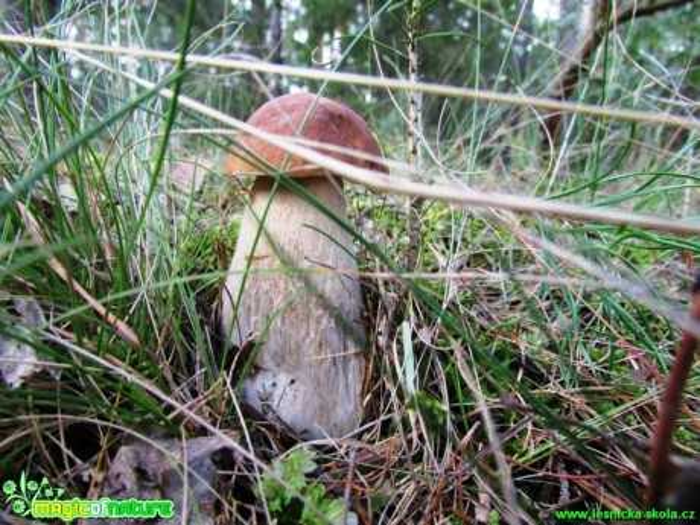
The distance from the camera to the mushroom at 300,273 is 0.222 m.
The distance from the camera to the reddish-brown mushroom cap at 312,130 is 0.213 m.
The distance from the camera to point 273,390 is 0.226 m.
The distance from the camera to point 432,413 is 0.215 m.
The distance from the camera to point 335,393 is 0.229 m.
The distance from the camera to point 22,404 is 0.173 m.
